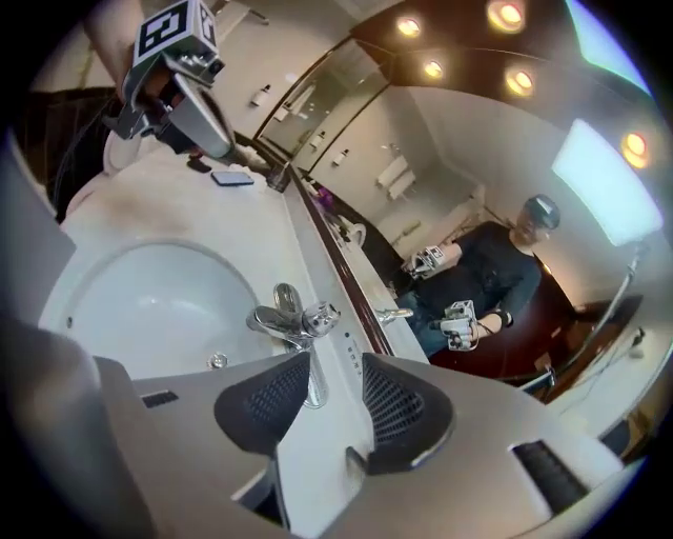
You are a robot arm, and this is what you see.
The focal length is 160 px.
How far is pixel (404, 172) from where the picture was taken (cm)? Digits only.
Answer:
143.7
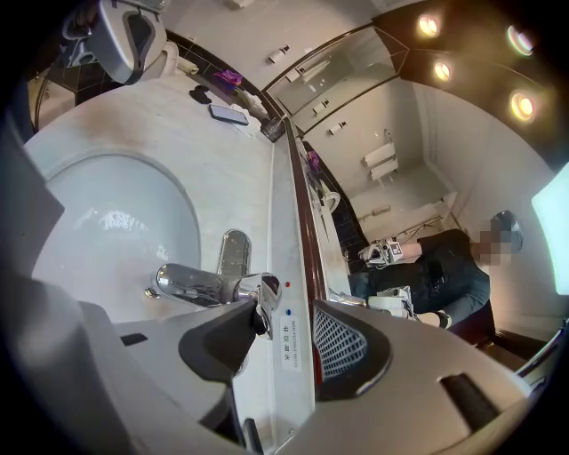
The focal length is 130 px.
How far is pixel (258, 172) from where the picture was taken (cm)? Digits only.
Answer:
44.1
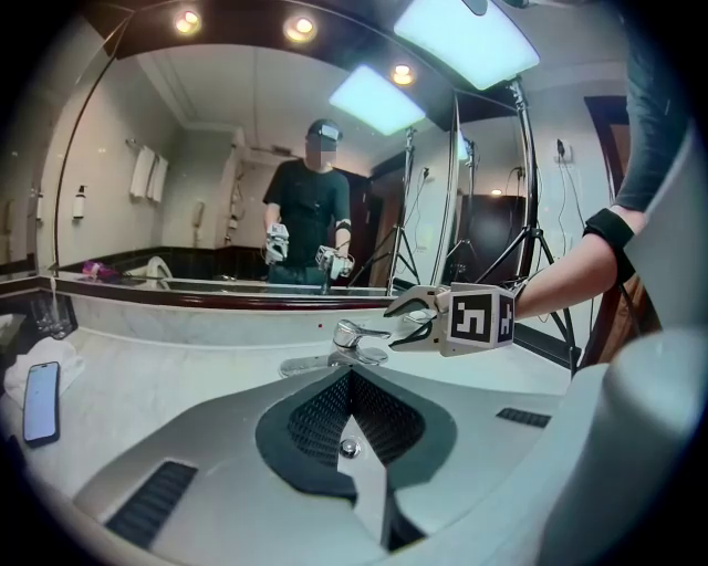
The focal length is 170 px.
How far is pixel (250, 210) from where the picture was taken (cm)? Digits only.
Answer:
182.4
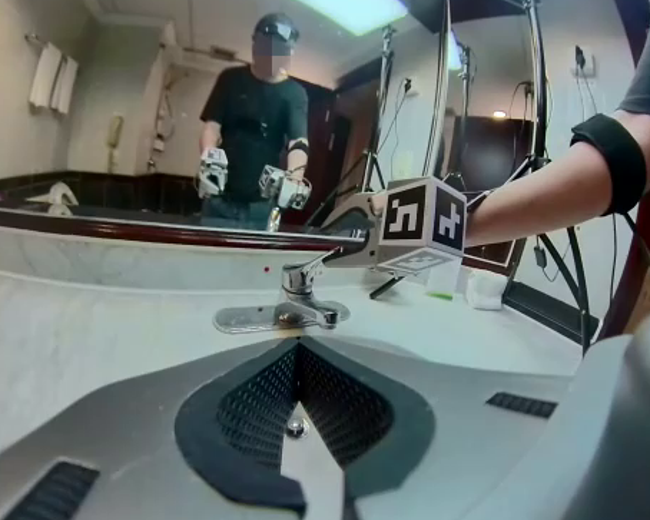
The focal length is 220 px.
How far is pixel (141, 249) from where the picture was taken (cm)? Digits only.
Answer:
30.1
